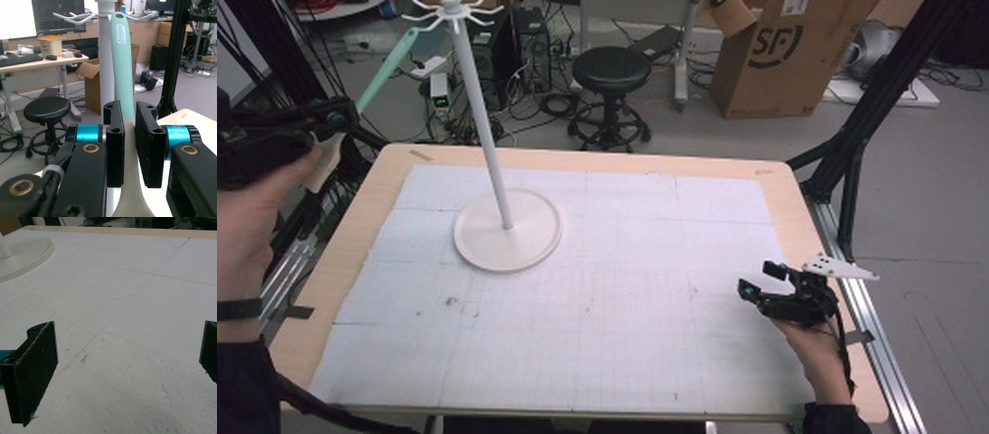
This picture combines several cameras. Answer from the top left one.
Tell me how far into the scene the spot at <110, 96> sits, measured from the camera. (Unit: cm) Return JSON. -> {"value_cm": 27.9}
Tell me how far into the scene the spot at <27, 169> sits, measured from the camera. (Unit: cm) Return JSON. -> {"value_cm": 145.3}
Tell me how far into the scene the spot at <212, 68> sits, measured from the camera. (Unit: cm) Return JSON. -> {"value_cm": 377.0}
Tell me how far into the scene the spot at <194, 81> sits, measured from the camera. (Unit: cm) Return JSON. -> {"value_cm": 319.7}
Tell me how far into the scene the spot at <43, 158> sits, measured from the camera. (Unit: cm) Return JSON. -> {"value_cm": 154.9}
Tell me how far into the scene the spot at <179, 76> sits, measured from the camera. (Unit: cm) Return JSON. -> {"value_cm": 339.6}
